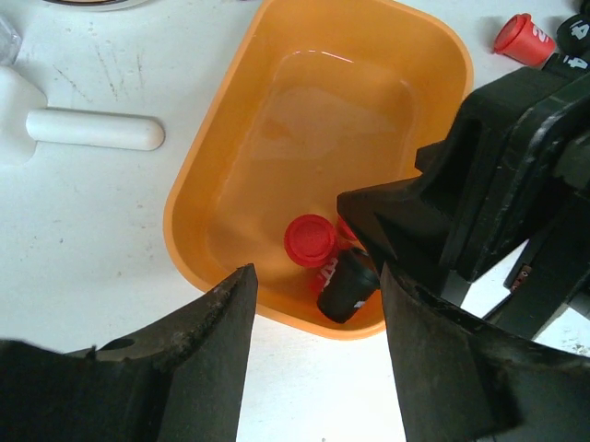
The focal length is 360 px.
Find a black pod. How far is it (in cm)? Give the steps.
Position in the image: (353, 283)
Endpoints: (331, 277), (370, 295)
Span in pixels = √((370 − 331)² + (295 − 277)²) = 43 px
True span ≈ 2.7 cm
Distance from the camera = focal length × true span ÷ span in pixels = 360 × 2.7 ÷ 43 = 22.6 cm
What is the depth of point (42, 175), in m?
0.29
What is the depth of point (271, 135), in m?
0.30
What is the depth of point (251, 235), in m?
0.28
